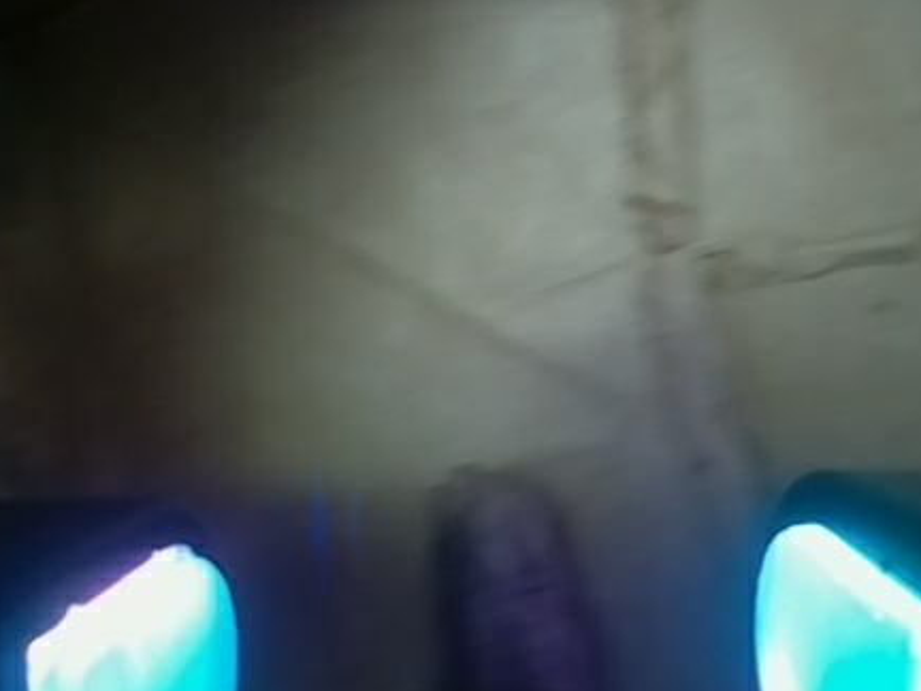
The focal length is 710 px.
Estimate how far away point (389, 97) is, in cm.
9.0
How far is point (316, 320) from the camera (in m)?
0.09
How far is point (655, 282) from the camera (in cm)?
8.5
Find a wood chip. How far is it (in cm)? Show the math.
Position in the image: (525, 632)
Edge pixels: (437, 638), (601, 635)
Apparent size = √((601 − 437)² + (638 − 635)²) = 164 px
Real size ≈ 2.1 cm
Distance = focal length × real size ÷ apparent size = 710 × 2.1 ÷ 164 = 9.1 cm
